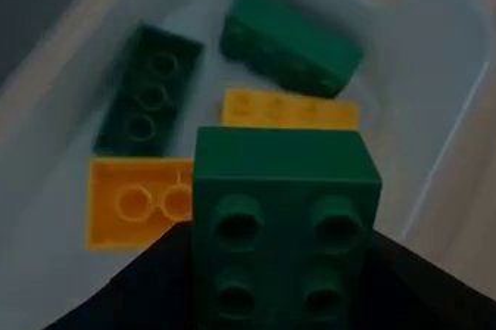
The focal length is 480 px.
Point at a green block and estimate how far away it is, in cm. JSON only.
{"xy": [158, 64], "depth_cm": 21.6}
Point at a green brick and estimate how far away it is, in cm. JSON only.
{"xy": [287, 46], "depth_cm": 21.6}
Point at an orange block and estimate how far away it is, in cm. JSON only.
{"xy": [140, 186], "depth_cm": 16.7}
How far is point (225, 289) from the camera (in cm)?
8.8
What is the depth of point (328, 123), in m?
0.216
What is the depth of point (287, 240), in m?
0.086
